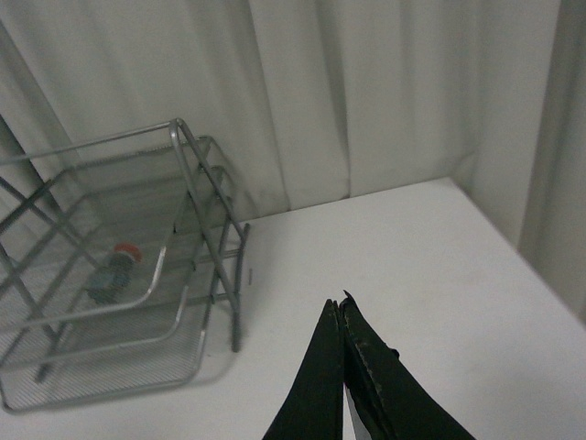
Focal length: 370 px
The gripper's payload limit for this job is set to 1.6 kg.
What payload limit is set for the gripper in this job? The payload limit is set to 1.6 kg.
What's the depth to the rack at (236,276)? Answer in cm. 57.5
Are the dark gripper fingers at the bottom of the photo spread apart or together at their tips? Together at their tips.
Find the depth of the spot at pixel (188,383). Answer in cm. 44.7
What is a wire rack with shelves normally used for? It is normally used for holding or storing items on its shelves.
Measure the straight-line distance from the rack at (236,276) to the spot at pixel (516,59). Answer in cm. 53.2
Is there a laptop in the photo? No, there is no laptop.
